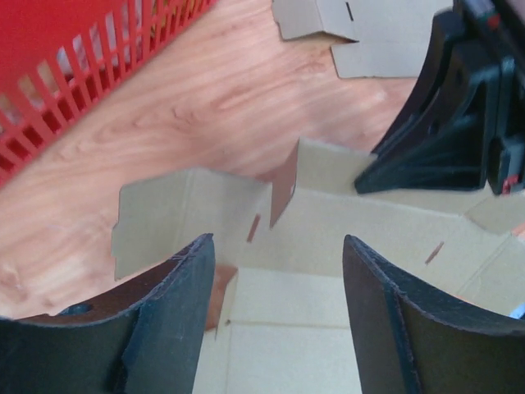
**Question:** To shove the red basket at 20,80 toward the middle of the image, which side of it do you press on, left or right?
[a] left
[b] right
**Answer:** [a]

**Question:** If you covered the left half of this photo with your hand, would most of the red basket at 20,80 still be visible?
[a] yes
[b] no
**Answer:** [b]

